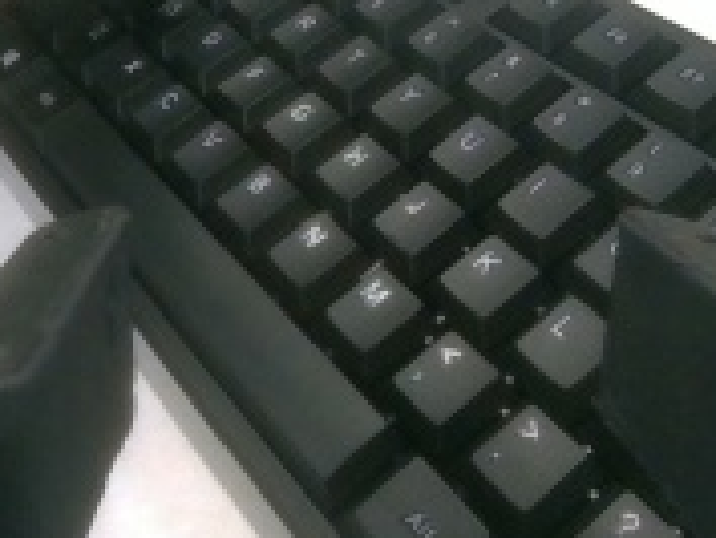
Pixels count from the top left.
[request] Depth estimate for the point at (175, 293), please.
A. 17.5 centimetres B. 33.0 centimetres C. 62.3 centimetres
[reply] A. 17.5 centimetres
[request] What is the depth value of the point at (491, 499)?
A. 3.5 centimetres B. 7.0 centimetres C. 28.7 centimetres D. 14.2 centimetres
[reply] D. 14.2 centimetres
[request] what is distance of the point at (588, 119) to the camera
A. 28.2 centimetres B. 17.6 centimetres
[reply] B. 17.6 centimetres
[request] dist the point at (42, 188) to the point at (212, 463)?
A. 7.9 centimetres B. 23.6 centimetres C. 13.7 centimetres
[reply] A. 7.9 centimetres
